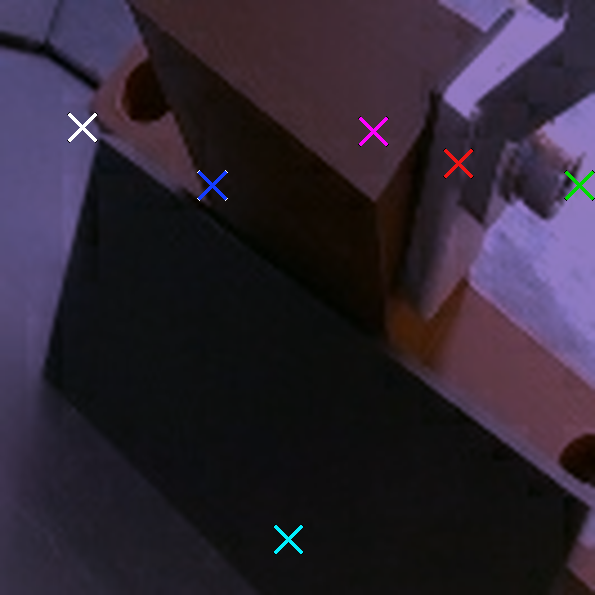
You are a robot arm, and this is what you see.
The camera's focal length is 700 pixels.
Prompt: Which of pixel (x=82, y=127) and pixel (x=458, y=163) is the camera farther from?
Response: Pixel (x=82, y=127)

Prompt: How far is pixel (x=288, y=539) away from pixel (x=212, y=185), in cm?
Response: Around 5.9 centimeters

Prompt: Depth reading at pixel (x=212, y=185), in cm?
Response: Around 15.3 centimeters

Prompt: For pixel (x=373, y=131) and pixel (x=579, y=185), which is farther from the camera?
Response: Pixel (x=579, y=185)

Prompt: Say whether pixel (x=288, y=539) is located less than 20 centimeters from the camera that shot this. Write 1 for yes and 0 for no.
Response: 1

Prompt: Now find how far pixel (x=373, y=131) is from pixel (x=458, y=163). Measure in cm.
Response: Around 1.4 centimeters

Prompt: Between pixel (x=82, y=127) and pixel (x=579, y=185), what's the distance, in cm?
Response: Around 27.7 centimeters

